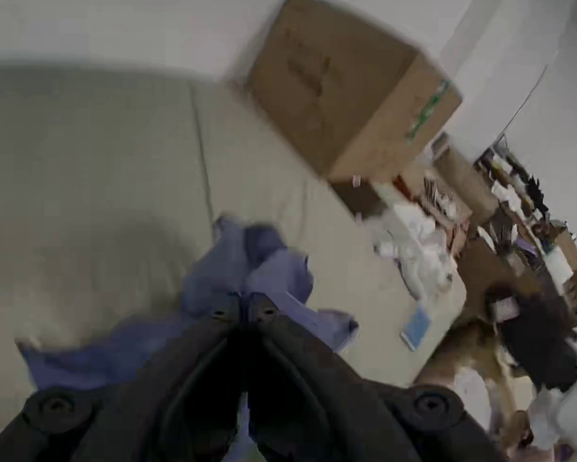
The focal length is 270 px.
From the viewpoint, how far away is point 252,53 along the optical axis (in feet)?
3.058

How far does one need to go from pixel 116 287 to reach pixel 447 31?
2.248m

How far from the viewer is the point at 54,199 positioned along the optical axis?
1.092 feet

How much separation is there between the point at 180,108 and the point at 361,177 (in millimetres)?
663

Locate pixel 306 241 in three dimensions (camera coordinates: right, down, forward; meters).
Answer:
(0.041, 0.024, 0.616)

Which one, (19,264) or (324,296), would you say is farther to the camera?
(324,296)

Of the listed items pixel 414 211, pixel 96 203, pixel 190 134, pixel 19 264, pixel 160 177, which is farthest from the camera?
pixel 414 211

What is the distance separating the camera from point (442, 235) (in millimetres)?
784

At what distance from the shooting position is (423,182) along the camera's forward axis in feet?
4.167

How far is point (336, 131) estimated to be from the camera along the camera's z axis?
762mm

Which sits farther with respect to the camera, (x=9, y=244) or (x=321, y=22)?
(x=321, y=22)

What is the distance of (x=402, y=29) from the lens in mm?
1170

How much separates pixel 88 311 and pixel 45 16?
856mm

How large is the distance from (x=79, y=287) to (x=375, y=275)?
2.103 ft

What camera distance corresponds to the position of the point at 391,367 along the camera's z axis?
0.534m

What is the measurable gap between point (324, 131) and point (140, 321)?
0.713 metres

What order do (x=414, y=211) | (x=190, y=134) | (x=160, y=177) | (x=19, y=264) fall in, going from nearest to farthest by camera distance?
(x=19, y=264), (x=160, y=177), (x=190, y=134), (x=414, y=211)

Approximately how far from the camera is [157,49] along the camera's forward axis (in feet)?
2.316

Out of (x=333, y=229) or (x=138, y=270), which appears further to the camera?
(x=333, y=229)

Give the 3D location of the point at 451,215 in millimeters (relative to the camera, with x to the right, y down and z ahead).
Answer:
(836, -49, 1239)

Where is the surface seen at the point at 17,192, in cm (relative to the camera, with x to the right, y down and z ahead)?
(-44.8, -4.3, 29.1)

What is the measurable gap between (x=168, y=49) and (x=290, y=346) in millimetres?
1017

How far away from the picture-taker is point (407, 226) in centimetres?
82.2
